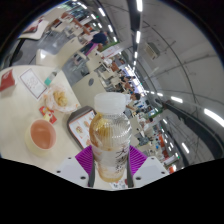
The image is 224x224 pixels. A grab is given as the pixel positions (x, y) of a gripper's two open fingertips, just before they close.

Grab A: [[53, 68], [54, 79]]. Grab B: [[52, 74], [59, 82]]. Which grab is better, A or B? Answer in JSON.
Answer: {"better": "A", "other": "finger_hits_object"}

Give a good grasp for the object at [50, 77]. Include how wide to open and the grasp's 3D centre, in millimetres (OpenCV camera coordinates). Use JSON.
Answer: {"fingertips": [[50, 70], [57, 77]], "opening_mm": 57, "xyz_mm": [-274, -179, 314]}

